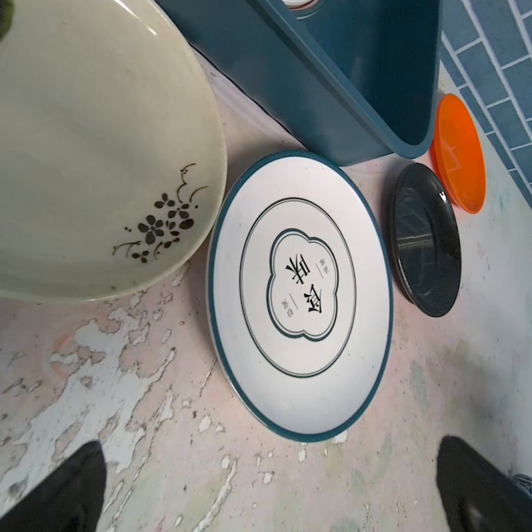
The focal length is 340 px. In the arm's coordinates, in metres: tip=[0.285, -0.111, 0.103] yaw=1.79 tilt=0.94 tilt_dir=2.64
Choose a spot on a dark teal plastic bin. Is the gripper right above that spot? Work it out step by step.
Dark teal plastic bin: pixel (338, 70)
Where the gripper would land: (132, 400)
Error right in the image ≈ 0.068 m
Error up in the image ≈ 0.157 m
Image right, in the arm's axes = (cos(yaw), sin(yaw)) = (cos(1.79), sin(1.79)) = (-0.217, 0.976)
Image up, in the arm's axes = (-sin(yaw), cos(yaw)) = (-0.976, -0.217)
Move = error right × image right + error up × image up = 0.068 × (-0.217, 0.976) + 0.157 × (-0.976, -0.217) = (-0.168, 0.032) m
Target = tip + move = (0.285, -0.111) + (-0.168, 0.032) = (0.117, -0.079) m
Distance to move = √((-0.168)² + 0.032²) = 0.171 m
Lined up (within 0.02 m)? 0.171 ≥ 0.02, so no
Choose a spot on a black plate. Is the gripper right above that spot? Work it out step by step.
Black plate: pixel (425, 243)
Where the gripper would land: (132, 400)
Error right in the image ≈ 0.305 m
Error up in the image ≈ 0.114 m
Image right, in the arm's axes = (cos(yaw), sin(yaw)) = (cos(1.79), sin(1.79)) = (-0.217, 0.976)
Image up, in the arm's axes = (-sin(yaw), cos(yaw)) = (-0.976, -0.217)
Move = error right × image right + error up × image up = 0.305 × (-0.217, 0.976) + 0.114 × (-0.976, -0.217) = (-0.177, 0.273) m
Target = tip + move = (0.285, -0.111) + (-0.177, 0.273) = (0.108, 0.162) m
Distance to move = √((-0.177)² + 0.273²) = 0.325 m
Lined up (within 0.02 m)? 0.325 ≥ 0.02, so no
